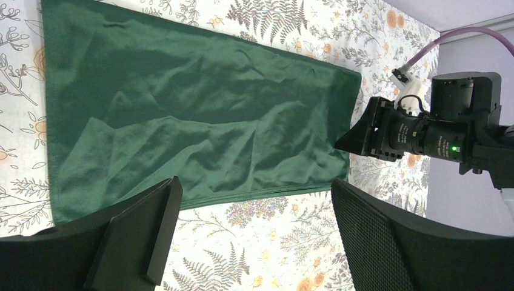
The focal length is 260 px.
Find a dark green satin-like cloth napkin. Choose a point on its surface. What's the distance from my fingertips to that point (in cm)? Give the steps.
Where the fingertips would meet: pixel (254, 181), depth ≈ 14.9 cm
Dark green satin-like cloth napkin: pixel (190, 103), depth ≈ 34.2 cm
Forward = object depth − fingertip depth = 34.2 − 14.9 = 19.3 cm
Right of the fingertips ≈ -8.8 cm
Down from the fingertips ≈ -7.8 cm
Total distance = √(forward² + right² + down²) = √(19.3² + (-8.8)² + (-7.8)²) = 22.6 cm
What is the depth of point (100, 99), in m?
0.286
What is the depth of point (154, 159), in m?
0.323
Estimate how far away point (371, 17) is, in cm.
55.1
